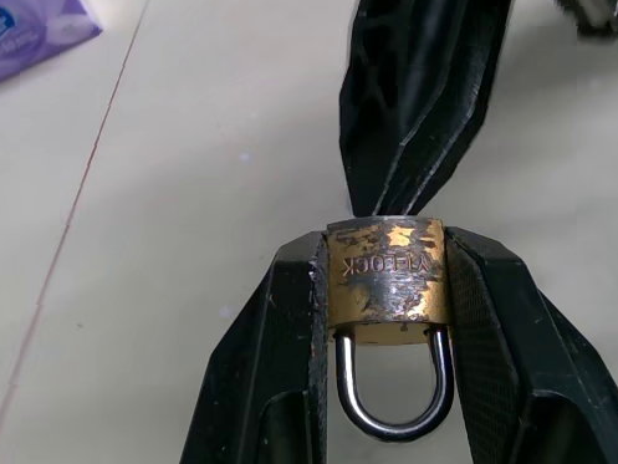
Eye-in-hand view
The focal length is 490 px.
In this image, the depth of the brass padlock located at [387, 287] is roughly 3.4 in.
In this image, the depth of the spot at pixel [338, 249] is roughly 3.6 in.
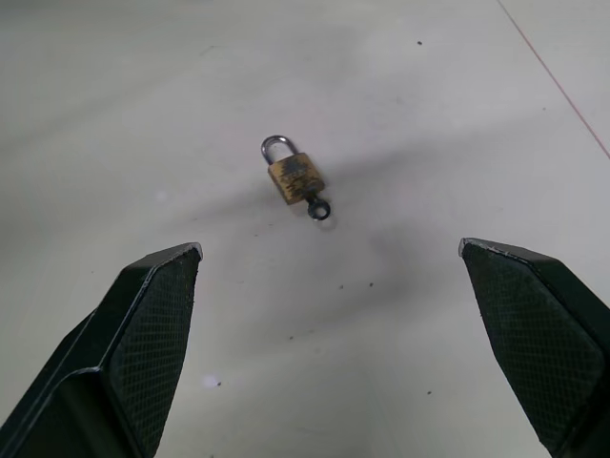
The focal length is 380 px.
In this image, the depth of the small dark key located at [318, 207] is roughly 7.9 in.
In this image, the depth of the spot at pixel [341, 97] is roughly 9.1 in.
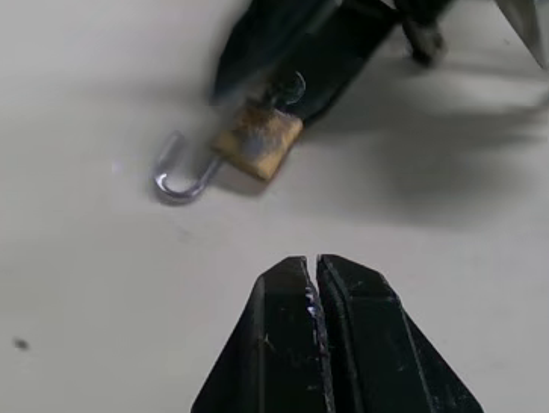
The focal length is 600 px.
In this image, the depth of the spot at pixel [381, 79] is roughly 9.2 in.
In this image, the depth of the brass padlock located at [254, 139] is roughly 8.0 in.
